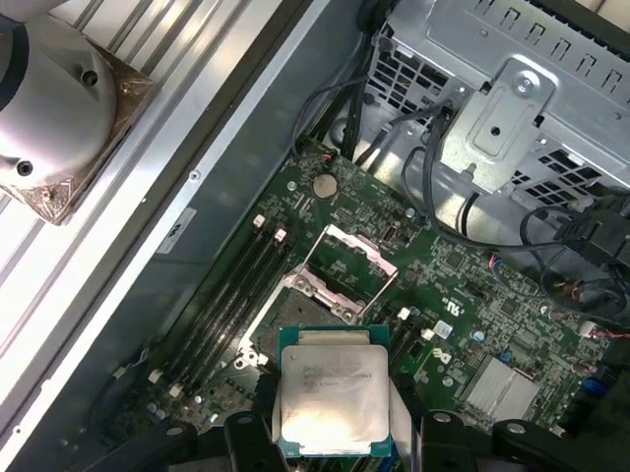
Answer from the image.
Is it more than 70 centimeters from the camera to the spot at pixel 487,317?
no

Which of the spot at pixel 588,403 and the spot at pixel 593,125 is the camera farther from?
the spot at pixel 588,403

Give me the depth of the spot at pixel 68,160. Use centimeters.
approx. 33 centimeters

